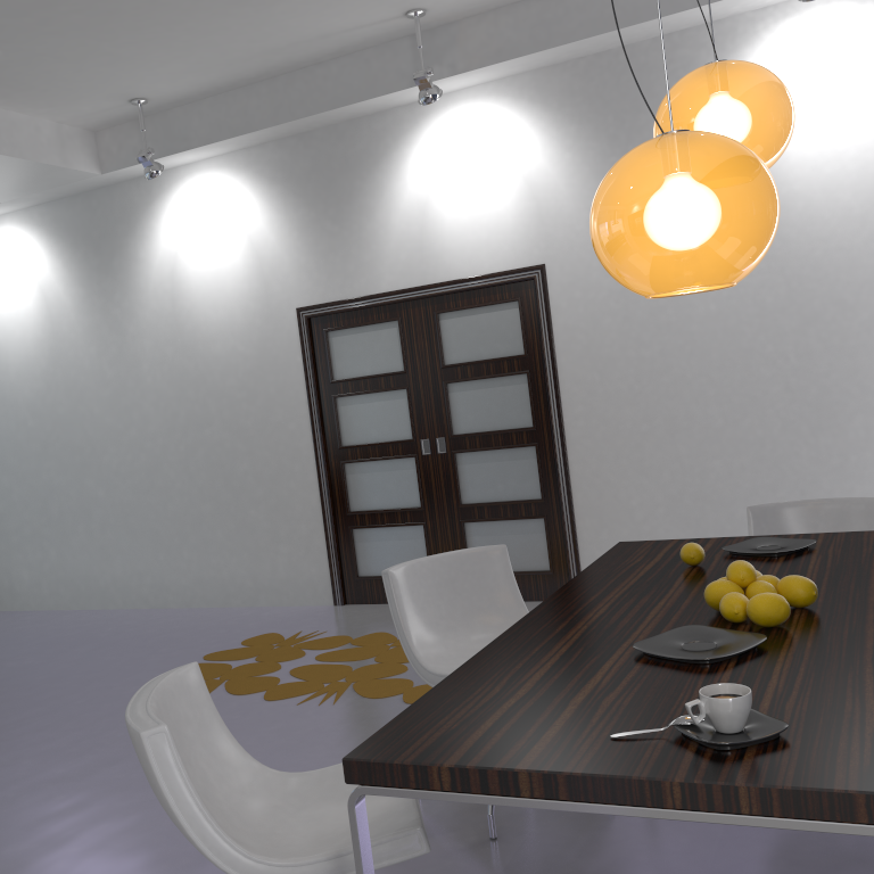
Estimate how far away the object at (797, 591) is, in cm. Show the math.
Edge pixels: (776, 591), (817, 591)
Actual size ≈ 9.6 cm
Size in the image = 817 - 776 = 41 px
Focal length ≈ 1010 px
Depth = focal length · actual size / size in the image = 1010 · 9.6 / 41 = 236.5 cm
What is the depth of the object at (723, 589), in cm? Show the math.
Edge pixels: (706, 602), (736, 584)
Actual size ≈ 8.5 cm
Size in the image = √((736 - 706)² + (602 - 584)²) = 35 px
Depth = focal length · actual size / size in the image = 1010 · 8.5 / 35 = 245.3 cm
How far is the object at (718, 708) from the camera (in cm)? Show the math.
Edge pixels: (685, 706), (751, 706)
Actual size ≈ 10.8 cm
Size in the image = 751 - 685 = 66 px
Depth = focal length · actual size / size in the image = 1010 · 10.8 / 66 = 165.3 cm
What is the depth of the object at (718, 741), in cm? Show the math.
Edge pixels: (676, 728), (787, 724)
Actual size ≈ 18.1 cm
Size in the image = √((787 - 676)² + (728 - 724)²) = 111 px
Depth = focal length · actual size / size in the image = 1010 · 18.1 / 111 = 164.7 cm
